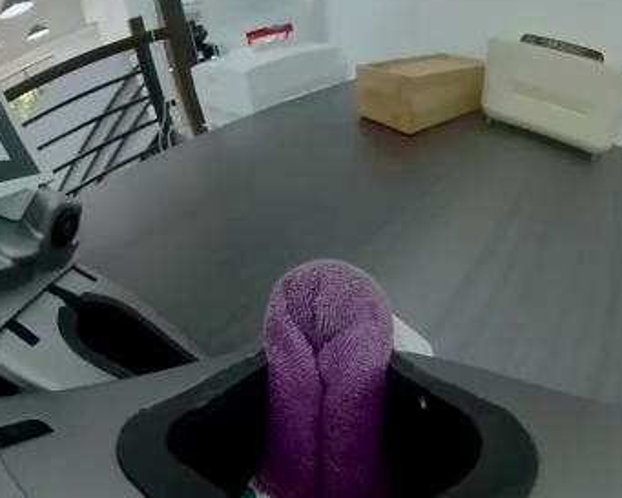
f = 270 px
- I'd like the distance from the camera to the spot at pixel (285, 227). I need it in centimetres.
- 25.1 centimetres
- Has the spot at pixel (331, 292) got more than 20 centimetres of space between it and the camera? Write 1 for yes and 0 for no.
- 0
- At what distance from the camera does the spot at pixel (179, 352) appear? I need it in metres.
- 0.145 metres
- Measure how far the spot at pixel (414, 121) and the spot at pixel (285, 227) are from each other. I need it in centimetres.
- 24.3 centimetres
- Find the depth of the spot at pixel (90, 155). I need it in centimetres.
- 207.0 centimetres
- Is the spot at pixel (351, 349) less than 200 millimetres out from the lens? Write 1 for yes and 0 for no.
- 1
